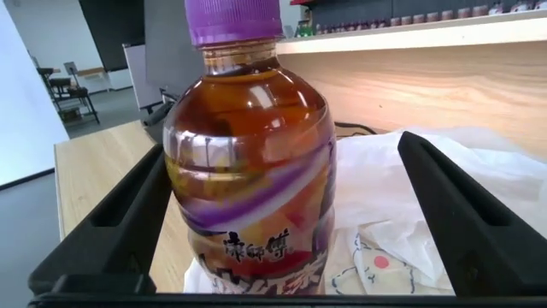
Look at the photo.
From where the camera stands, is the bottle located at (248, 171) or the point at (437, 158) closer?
the bottle located at (248, 171)
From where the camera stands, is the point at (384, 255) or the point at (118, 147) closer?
the point at (384, 255)
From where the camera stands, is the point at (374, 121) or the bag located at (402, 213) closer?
the bag located at (402, 213)
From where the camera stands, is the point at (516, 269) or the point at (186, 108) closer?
the point at (516, 269)
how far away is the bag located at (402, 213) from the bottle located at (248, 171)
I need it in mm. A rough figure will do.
roughly 234 millimeters
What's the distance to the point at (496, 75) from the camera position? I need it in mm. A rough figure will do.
roughly 323 millimeters
